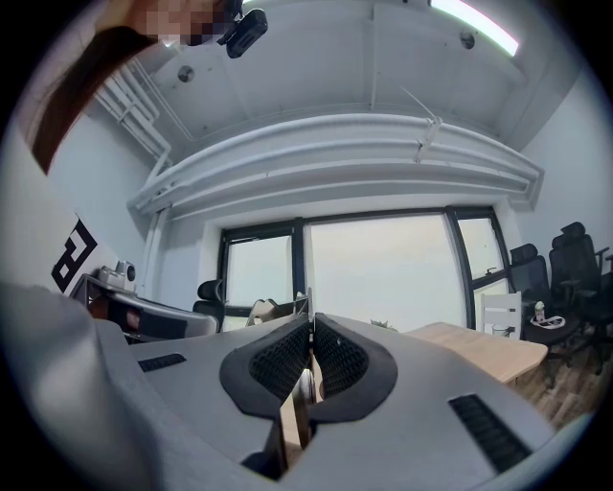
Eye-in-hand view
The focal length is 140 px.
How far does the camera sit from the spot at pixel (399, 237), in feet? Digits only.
4.3
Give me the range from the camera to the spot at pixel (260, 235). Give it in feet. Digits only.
4.8
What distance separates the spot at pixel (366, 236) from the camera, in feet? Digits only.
4.5
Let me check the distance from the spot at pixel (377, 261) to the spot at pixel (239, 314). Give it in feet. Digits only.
4.7
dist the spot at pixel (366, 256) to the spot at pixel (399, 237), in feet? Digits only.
1.3
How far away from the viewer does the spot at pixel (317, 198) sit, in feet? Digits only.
3.9
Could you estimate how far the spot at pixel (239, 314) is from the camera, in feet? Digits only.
4.2
